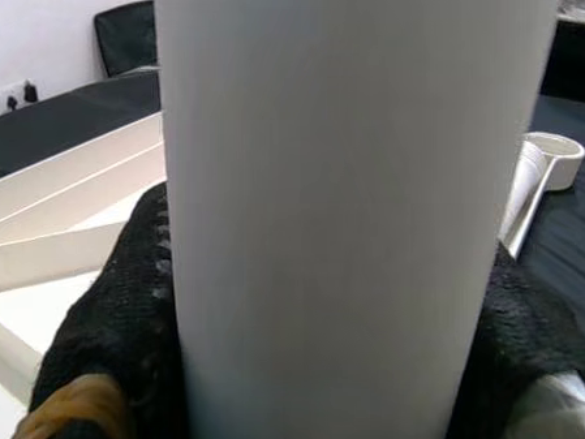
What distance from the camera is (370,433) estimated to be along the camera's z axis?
0.193 feet

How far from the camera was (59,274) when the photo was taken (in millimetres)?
303

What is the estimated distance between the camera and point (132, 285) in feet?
0.202

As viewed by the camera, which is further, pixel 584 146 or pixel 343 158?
pixel 584 146

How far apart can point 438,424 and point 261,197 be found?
3.4 centimetres

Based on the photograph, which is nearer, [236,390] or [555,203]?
[236,390]

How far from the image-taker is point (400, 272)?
0.172 ft

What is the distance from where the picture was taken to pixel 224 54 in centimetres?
4.8

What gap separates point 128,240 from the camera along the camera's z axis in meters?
0.068

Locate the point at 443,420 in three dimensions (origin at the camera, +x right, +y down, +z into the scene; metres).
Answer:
(0.017, 0.023, 0.064)

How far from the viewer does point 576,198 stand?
42.7cm

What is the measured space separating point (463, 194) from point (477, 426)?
28mm

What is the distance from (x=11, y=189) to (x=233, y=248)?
1.069 ft

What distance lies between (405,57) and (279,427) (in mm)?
40

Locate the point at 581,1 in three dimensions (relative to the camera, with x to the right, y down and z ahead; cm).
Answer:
(41.6, -31.5, 77.7)

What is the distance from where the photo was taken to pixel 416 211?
0.169 ft

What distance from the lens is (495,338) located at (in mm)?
62

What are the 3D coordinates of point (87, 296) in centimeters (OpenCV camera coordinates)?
(-2.4, 0.9, 6.2)

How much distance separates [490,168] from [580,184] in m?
0.446

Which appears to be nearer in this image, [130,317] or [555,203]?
[130,317]
